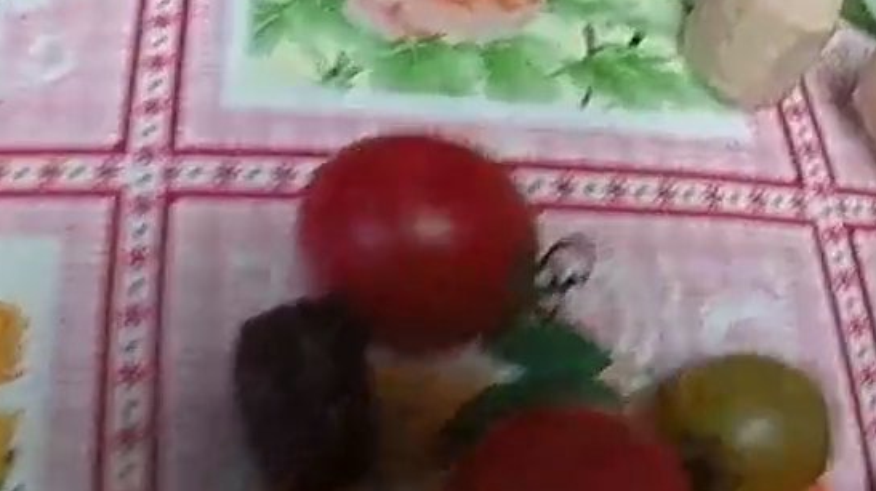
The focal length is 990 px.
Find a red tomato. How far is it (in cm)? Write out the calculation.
Pixel: (410, 227)
Opposite edges: (308, 186), (521, 292)
Apparent size = √((521 - 308)² + (292 - 186)²) = 238 px
Physical size ≈ 3.2 cm
Depth = focal length × physical size / apparent size = 990 × 3.2 / 238 = 13.3 cm
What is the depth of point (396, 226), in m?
0.126
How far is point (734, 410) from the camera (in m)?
0.134
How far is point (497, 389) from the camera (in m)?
0.146
